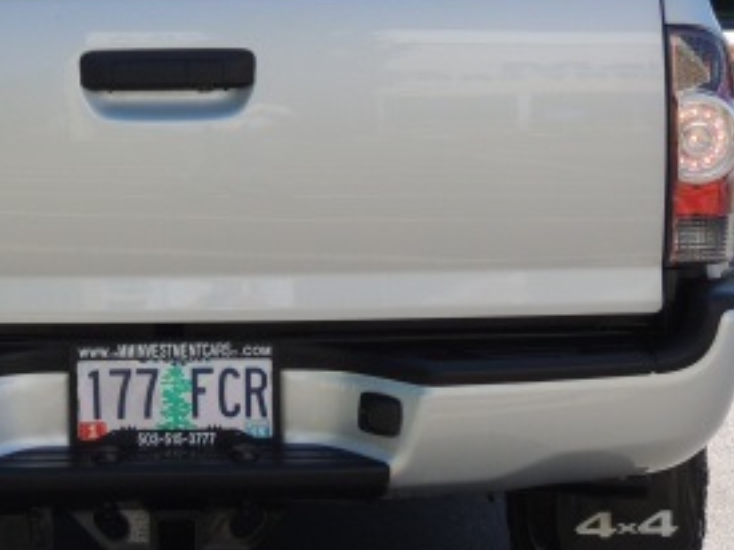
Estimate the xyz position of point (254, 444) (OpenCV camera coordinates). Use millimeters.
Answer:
(-214, 321, 3116)

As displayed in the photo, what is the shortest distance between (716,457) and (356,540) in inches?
58.0

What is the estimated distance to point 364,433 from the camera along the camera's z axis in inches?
123

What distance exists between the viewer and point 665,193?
3.11 meters

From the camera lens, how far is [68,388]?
3065mm

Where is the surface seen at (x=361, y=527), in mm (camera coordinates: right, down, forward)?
(-20, 747, 4920)

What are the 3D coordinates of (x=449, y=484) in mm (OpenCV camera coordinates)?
(153, 395, 3153)

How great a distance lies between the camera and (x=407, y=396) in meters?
3.07

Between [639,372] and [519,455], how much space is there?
272 millimetres

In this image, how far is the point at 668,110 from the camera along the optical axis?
308cm

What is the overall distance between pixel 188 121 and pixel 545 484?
1.00 m

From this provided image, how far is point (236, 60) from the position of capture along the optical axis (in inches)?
117

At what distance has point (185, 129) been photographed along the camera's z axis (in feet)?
9.77

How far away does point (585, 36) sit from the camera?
10.00 feet

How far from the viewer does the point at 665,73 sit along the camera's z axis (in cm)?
306
